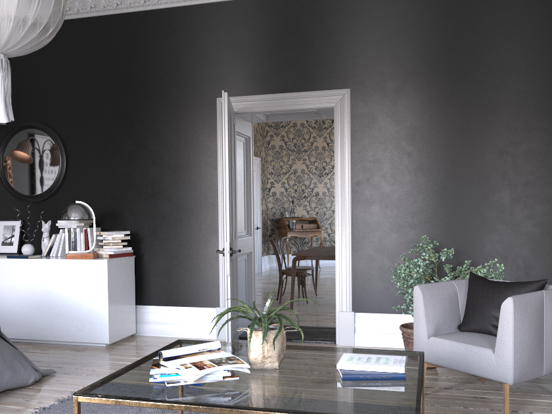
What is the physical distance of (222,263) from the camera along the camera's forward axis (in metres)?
6.09

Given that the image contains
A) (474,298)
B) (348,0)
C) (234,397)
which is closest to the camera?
(234,397)

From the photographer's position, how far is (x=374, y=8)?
18.8ft

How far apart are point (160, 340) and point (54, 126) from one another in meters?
2.72

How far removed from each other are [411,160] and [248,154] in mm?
1932

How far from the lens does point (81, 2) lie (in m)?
6.50

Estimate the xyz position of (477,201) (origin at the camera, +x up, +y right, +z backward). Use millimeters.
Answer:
(50, 1879, -5471)

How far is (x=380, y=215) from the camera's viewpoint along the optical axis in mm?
5699

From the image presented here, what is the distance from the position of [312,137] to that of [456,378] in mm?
9983

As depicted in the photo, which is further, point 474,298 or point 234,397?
point 474,298

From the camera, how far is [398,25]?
5.67 m

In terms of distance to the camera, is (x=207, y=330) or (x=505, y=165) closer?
(x=505, y=165)

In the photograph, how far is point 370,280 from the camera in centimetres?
572

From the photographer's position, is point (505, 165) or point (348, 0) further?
point (348, 0)

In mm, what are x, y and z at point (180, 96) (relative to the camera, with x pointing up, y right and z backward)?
(1170, -1019, -6244)

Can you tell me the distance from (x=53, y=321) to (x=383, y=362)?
13.9ft

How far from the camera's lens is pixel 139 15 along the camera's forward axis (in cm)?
637

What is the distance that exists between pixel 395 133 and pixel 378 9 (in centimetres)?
121

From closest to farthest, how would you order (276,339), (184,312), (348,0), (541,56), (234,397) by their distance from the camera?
(234,397) < (276,339) < (541,56) < (348,0) < (184,312)

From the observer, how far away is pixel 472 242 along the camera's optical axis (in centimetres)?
548

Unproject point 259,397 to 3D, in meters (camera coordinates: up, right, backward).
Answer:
(-0.79, -0.07, -2.37)

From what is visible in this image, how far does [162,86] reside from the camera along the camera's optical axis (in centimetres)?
630

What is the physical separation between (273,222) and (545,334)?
33.3 ft
